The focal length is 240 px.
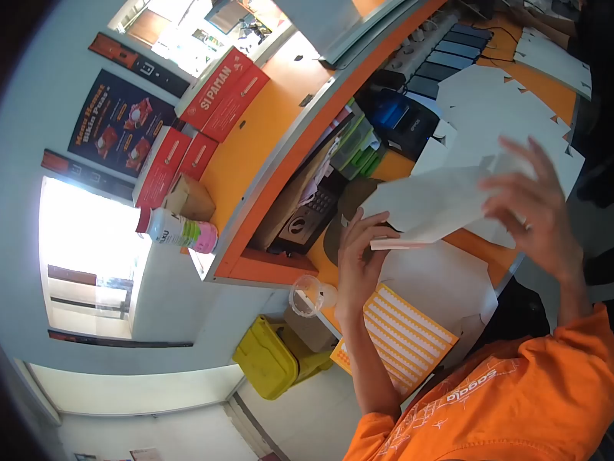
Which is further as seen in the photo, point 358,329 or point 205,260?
point 205,260

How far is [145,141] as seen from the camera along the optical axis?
0.437 m

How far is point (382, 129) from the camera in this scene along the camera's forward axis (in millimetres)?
508

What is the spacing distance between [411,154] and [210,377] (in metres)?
2.265

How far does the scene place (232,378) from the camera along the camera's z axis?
1.777 metres

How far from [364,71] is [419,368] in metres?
0.506

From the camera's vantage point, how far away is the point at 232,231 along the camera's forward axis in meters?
0.372

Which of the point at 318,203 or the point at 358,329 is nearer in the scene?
the point at 358,329

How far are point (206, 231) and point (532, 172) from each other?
1.406 ft

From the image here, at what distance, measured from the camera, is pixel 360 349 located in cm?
29.1

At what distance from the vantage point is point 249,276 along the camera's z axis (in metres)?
0.453

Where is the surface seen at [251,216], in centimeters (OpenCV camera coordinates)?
(-9.1, -2.3, 37.8)

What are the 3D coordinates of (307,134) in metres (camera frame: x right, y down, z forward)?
(-0.002, -0.149, 0.347)

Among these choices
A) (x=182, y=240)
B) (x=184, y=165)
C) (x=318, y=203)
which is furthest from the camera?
(x=318, y=203)

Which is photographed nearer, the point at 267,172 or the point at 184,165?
the point at 267,172

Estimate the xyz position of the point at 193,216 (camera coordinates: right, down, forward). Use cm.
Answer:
(-19.5, -2.4, 37.1)

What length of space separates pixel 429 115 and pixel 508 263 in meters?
0.377

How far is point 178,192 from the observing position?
0.352 metres

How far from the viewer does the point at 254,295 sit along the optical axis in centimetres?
109.1

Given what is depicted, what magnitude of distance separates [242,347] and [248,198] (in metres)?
1.126

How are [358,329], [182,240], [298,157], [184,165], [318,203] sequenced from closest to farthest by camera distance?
[358,329] < [182,240] < [298,157] < [184,165] < [318,203]

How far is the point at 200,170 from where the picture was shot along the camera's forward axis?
476mm

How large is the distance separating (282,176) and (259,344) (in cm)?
101.4
